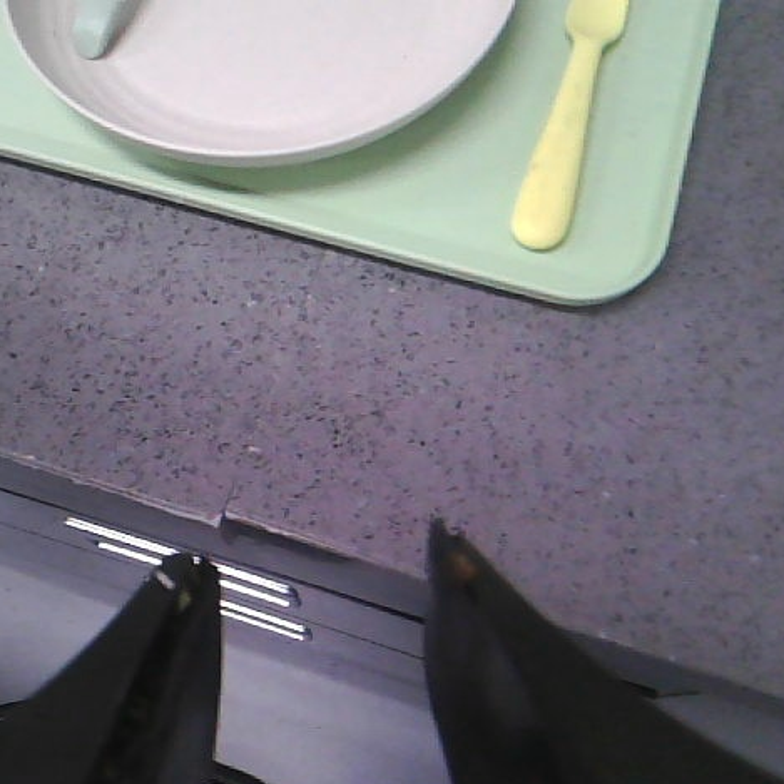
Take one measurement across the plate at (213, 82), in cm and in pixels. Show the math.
Actual span: about 16.5 cm
Edge pixels: (45, 82), (458, 82)
Span in the image = 458 - 45 = 413 px
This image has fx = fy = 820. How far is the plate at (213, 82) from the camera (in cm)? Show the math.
Distance = focal length * actual span / span in the image = 820 * 16.5 / 413 = 32.8 cm
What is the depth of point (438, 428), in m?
0.303
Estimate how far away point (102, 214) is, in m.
0.345
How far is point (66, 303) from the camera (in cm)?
33.0
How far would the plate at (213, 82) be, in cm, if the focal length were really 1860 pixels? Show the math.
Distance = focal length * actual span / span in the image = 1860 * 16.5 / 413 = 74.3 cm
